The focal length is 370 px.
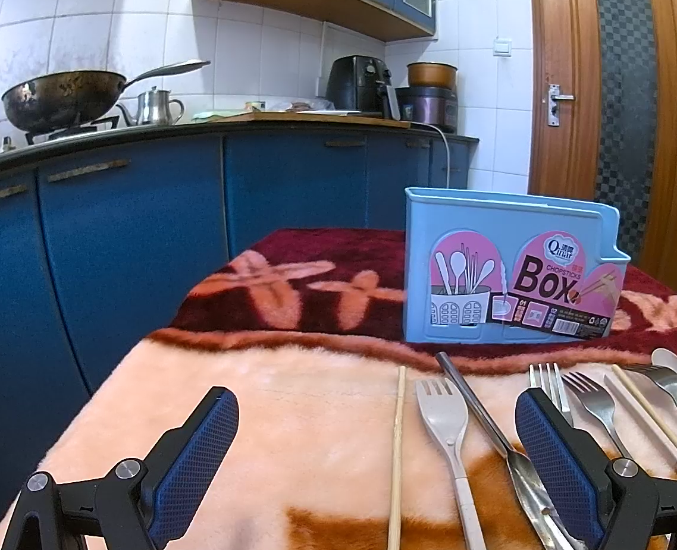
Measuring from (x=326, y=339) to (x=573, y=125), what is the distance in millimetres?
1425

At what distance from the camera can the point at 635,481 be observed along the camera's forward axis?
5.1cm

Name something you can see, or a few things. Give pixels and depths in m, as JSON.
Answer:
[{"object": "beige fork", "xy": [456, 453], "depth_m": 0.153}, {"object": "bamboo chopstick", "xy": [395, 500], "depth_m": 0.136}]

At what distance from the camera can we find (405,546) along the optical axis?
0.114 m

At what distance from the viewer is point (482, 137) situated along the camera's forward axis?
1.501 meters

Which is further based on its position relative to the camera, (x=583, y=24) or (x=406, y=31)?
(x=406, y=31)

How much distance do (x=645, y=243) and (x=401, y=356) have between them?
1473 millimetres

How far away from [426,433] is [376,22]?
66.44 inches

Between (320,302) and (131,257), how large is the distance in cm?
45.9

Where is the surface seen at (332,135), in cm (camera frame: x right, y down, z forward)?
(-2.2, -35.9, 90.1)

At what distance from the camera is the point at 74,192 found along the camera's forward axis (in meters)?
0.486

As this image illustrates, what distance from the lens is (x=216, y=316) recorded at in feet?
1.016

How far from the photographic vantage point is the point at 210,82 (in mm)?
1083

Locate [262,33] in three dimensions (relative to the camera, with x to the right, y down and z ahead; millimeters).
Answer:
(-313, -913, 1161)

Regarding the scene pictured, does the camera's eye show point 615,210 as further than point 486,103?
No

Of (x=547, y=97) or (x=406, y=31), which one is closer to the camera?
(x=547, y=97)

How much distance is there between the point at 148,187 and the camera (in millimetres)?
591

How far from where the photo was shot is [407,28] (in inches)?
55.24
